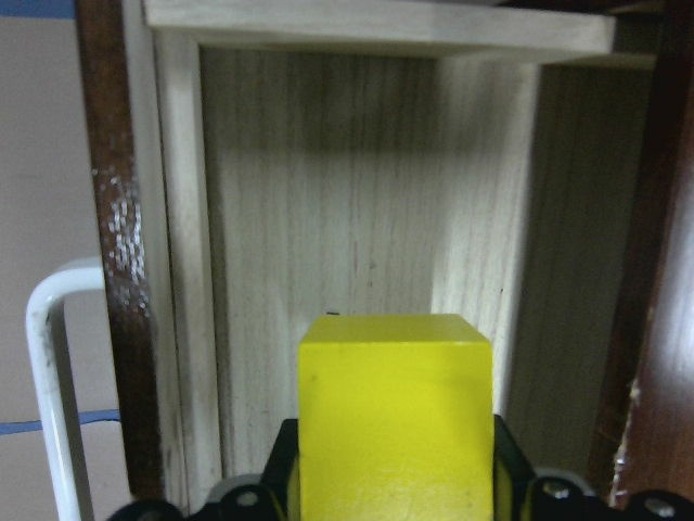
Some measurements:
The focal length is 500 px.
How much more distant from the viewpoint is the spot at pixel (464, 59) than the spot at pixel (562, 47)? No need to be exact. 41 mm farther.
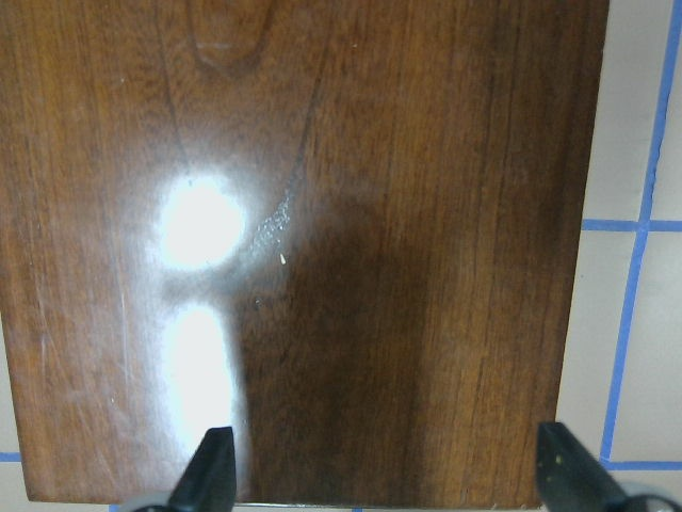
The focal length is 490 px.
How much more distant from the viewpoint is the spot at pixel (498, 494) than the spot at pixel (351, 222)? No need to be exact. 33 mm farther.
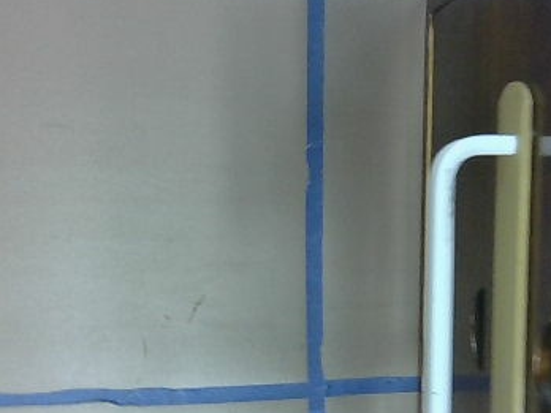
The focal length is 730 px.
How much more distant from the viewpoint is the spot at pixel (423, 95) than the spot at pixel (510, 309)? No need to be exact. 158 mm farther.
